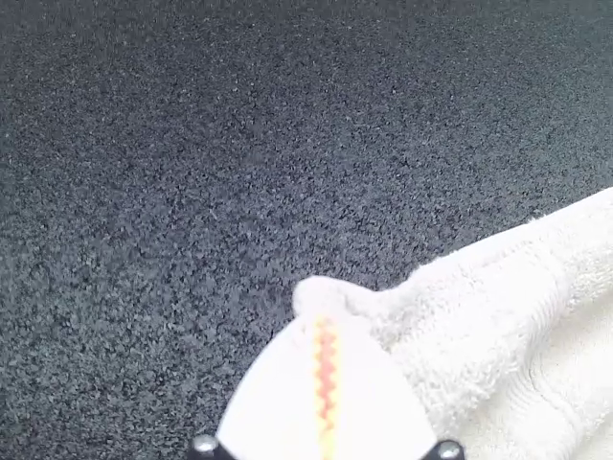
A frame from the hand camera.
1. How far is the surface at (60, 308) to the surface at (150, 368)?
0.044 metres
2. Measure the straight-line distance from the surface at (19, 213) to the surface at (215, 87).
0.115 metres
3. How far would I have to move to get from the surface at (59, 16) to the surface at (305, 184) in a straight line?
0.204 metres
4. Tell me the distance from the camera to the surface at (215, 87).
0.246 metres
5. Please report the distance between the lens and the surface at (305, 184).
0.224 metres
6. How far away does the surface at (19, 213) sit from the point where this was shot?
0.189 metres
7. Work out how far the surface at (59, 16) is from the camera's viewpoint.
0.262 metres
8. Which is farther out, the surface at (108, 172) or the surface at (60, 308)?
the surface at (108, 172)
